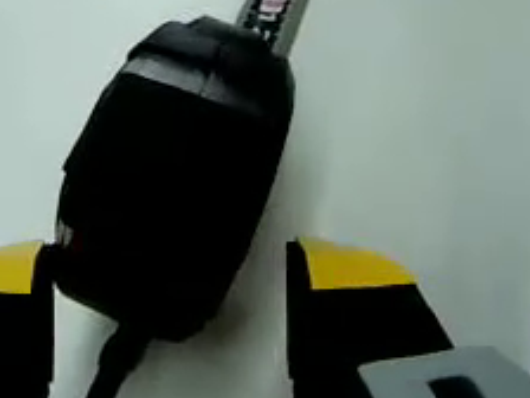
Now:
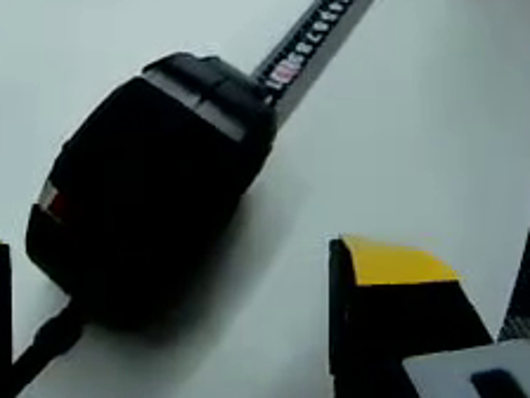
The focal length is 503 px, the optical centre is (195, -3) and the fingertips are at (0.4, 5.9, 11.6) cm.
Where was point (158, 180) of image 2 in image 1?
[180, 189]
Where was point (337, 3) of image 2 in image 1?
out of view
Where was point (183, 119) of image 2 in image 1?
[191, 108]
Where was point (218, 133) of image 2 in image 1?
[234, 112]
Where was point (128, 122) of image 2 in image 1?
[132, 125]
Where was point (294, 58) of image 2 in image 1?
out of view
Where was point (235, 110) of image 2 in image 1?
[242, 76]
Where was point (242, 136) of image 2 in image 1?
[261, 107]
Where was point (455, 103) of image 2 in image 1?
out of view
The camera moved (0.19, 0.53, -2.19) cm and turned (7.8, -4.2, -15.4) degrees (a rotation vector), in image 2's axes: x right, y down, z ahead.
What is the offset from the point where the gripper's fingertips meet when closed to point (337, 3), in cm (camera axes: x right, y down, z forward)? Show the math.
Same point in image 1: out of view, so can't triangulate
Estimated depth ≈ 28.1 cm
Right of the camera ≈ 8.2 cm
Down from the camera ≈ 0.3 cm
From the fingertips = (right, down, depth) - fingertips = (8.2, 0.3, 28.1) - (0.4, 5.9, 11.6) = (7.8, -5.6, 16.5) cm
If I closed now, would that point be between the fingertips? no
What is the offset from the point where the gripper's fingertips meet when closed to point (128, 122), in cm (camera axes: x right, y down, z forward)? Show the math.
Same point in image 1: (132, 125)
Lens distortion: small
With the camera's turn undone = (132, 125) rotated by (-7.8, 4.2, 15.4) degrees = (125, 181)
Shift in y = 181 - 122 = 59 px
Pixels from centre = 181 - (-3) = 184 px
Depth = (focal length × move down - pixels from centre × move ahead) / shift = (503 × 0.53 - 184 × (-2.19)) / 59 = (266.59 - (-402.96)) / 59 = 669.55 / 59 = 11.3 cm
Right of the camera = (x - centre x) × depth / focal length = (128 - 195) × 11.3 / 503 = -1.5 cm
Down from the camera = (y - centre y) × depth / focal length = (122 - (-3)) × 11.3 / 503 = 2.8 cm
From the fingertips = (right, down, depth) - fingertips = (-1.5, 2.8, 11.3) - (0.4, 5.9, 11.6) = (-1.9, -3.1, -0.3) cm
If I closed now, would that point be between the fingertips? no
